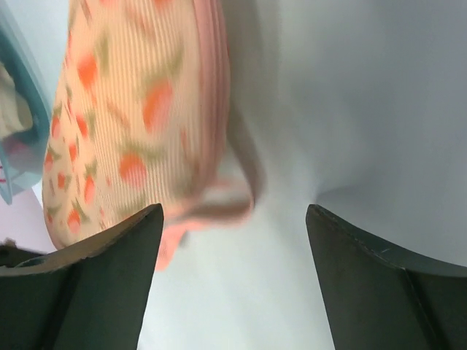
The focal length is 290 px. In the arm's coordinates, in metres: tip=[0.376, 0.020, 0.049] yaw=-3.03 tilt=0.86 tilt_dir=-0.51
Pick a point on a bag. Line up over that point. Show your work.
Bag: pixel (124, 109)
Going straight down, the gripper lands at: (276, 176)
Offset right in the picture ≈ -0.074 m
Offset up in the picture ≈ 0.039 m
Picture right, in the arm's axes = (cos(yaw), sin(yaw)) = (cos(-3.03), sin(-3.03)) = (-0.994, -0.111)
Picture up, in the arm's axes = (-sin(yaw), cos(yaw)) = (0.111, -0.994)
Move = offset right * picture right + offset up * picture up = -0.074 * (-0.994, -0.111) + 0.039 * (0.111, -0.994) = (0.078, -0.031) m
New position = tip + move = (0.376, 0.020) + (0.078, -0.031) = (0.454, -0.011) m
Distance to move = sqrt(0.078^2 + (-0.031)^2) = 0.084 m
Lined up before the move (within 0.02 m)? 0.084 >= 0.02, so no
